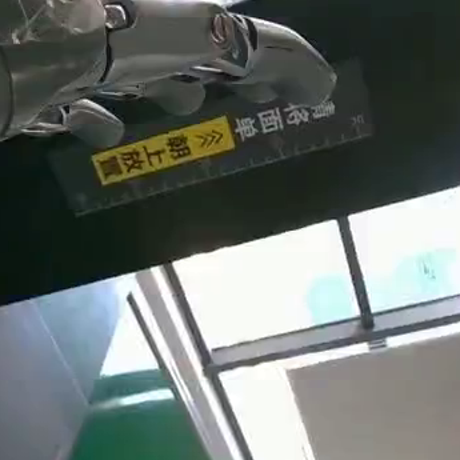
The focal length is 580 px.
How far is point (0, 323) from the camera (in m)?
0.41
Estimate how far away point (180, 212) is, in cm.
36.6
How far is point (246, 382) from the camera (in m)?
2.43
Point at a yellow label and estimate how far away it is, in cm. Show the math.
Pixel: (152, 155)
Opposite edges: (95, 171), (230, 132)
Size in the image = √((230 − 95)² + (171 − 132)²) = 141 px
True size ≈ 8.7 cm
Distance from the camera = focal length × true size / size in the image = 580 × 8.7 / 141 = 35.8 cm
